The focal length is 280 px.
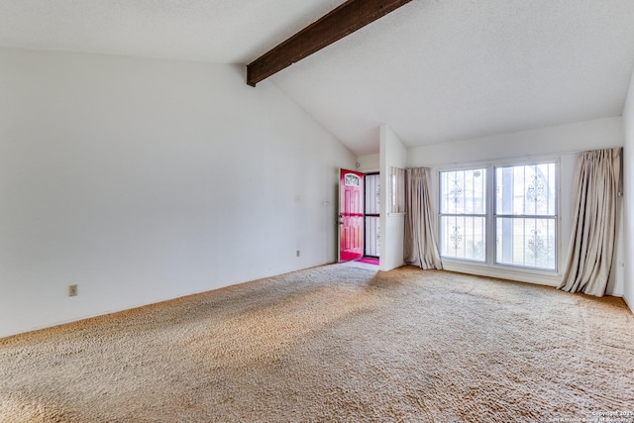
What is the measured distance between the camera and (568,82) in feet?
10.6

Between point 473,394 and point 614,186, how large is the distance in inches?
143

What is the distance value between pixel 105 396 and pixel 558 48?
4797 millimetres

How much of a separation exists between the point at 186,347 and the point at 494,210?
187 inches

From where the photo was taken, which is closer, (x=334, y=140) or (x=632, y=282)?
(x=632, y=282)

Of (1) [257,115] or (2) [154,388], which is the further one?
(1) [257,115]

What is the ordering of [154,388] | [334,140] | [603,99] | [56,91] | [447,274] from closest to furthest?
[154,388], [56,91], [603,99], [447,274], [334,140]

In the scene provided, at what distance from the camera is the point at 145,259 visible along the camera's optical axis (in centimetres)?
327

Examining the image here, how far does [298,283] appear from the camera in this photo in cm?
420

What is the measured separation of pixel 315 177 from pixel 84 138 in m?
3.38

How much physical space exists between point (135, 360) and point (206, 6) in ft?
9.85

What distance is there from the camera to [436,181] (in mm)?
5203

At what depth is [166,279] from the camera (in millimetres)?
3457

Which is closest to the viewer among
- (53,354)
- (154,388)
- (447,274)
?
(154,388)

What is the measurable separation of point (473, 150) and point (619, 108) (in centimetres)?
170

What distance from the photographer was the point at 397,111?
14.6 ft

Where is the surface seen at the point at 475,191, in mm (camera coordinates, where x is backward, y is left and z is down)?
(-4848, -2738, -341)

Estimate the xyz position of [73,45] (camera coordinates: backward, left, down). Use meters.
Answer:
(-2.68, 2.32, -1.59)

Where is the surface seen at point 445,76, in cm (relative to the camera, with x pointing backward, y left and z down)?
(-355, -162, -170)

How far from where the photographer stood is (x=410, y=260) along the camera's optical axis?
212 inches

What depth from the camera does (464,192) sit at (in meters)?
4.98

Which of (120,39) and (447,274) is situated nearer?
(120,39)

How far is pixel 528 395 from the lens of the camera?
173 centimetres
